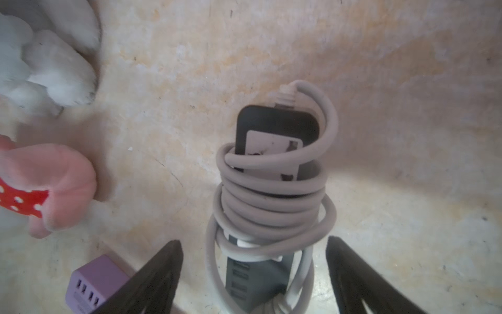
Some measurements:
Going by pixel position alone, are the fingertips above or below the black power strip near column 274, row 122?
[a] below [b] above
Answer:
a
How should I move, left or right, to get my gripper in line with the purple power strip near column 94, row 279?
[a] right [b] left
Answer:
b
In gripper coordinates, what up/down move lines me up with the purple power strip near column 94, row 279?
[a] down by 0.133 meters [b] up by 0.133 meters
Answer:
a
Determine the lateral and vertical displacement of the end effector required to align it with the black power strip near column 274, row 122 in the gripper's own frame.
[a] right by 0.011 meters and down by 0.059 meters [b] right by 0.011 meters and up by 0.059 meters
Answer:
b
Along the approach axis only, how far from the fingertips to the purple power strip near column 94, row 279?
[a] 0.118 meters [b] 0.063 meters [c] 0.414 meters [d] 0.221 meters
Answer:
b
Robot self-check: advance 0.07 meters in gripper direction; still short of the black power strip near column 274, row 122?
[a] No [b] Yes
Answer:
a
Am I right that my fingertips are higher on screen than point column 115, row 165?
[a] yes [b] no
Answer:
b
